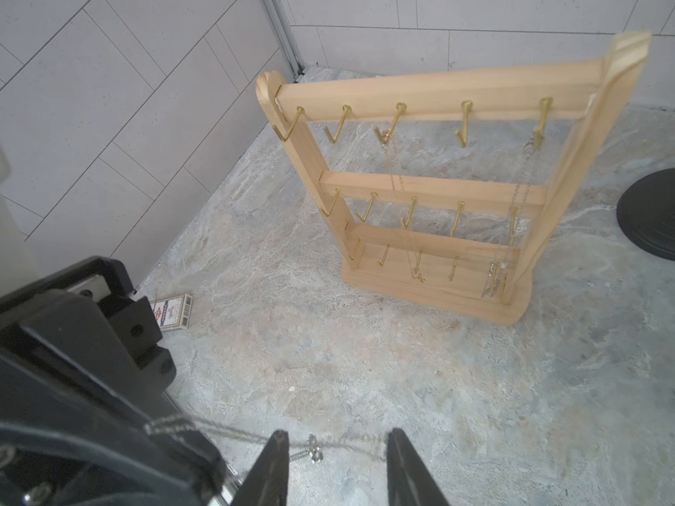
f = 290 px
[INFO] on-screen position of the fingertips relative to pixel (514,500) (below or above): above
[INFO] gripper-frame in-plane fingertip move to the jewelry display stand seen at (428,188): 8.0 centimetres to the right and 3.6 centimetres up
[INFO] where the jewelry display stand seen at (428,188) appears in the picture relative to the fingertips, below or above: above
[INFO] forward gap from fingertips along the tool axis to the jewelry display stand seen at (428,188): 20.3 centimetres
